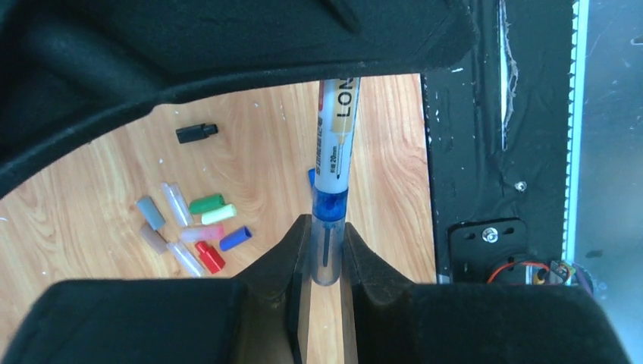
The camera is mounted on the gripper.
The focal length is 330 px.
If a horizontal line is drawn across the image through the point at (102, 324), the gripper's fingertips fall above it.
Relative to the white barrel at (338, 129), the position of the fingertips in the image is lower.
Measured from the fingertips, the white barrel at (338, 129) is 6.6cm away.
